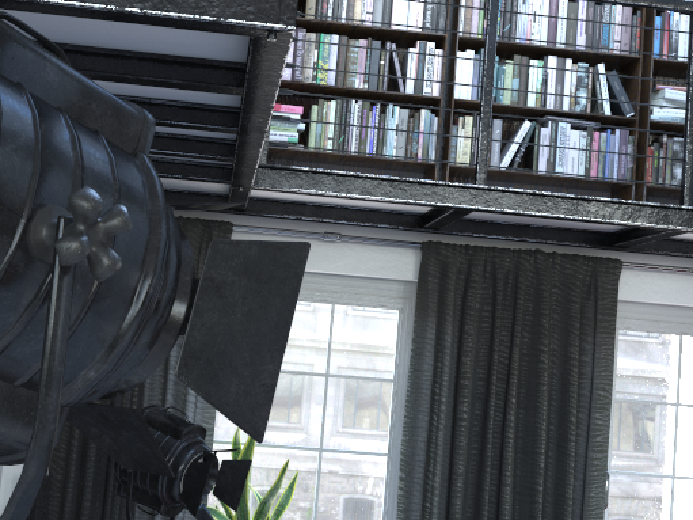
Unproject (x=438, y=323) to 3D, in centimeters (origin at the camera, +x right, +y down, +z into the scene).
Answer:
(42, 29, 543)

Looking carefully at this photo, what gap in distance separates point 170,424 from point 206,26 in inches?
99.8

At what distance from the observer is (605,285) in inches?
218

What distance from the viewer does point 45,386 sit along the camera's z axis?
949 millimetres

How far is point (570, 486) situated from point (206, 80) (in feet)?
10.3

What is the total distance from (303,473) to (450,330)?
953mm

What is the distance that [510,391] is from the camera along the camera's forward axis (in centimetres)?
541

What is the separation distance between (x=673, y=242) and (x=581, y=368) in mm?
745

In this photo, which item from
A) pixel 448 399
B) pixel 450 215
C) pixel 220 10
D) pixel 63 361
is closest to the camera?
pixel 63 361

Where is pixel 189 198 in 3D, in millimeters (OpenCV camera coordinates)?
(-706, -274, 5388)

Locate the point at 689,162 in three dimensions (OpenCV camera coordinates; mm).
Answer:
(1354, -386, 4745)

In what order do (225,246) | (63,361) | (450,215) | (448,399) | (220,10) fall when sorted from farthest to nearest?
(448,399)
(450,215)
(220,10)
(225,246)
(63,361)

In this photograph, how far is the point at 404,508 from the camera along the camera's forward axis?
5381 millimetres

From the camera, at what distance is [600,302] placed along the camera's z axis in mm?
5505

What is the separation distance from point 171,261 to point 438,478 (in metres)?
4.37

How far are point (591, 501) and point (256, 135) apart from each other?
9.18 feet

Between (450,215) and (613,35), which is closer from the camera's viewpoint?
(450,215)

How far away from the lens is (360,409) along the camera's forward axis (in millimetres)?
5602

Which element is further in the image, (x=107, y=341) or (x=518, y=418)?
(x=518, y=418)

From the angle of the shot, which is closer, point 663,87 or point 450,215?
point 450,215

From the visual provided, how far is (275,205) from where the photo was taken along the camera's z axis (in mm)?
5430

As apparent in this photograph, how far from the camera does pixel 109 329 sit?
1.05 meters

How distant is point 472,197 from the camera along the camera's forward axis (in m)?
4.64
